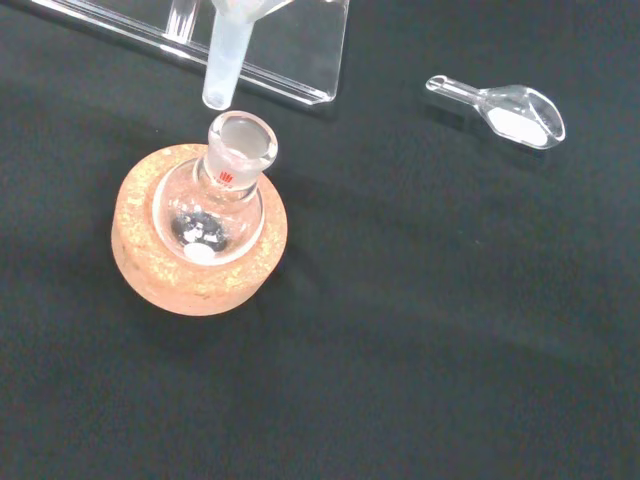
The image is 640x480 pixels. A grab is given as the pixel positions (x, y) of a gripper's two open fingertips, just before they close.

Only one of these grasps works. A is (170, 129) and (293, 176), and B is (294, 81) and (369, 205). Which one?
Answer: A

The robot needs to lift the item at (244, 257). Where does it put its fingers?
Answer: [[136, 155], [297, 154]]

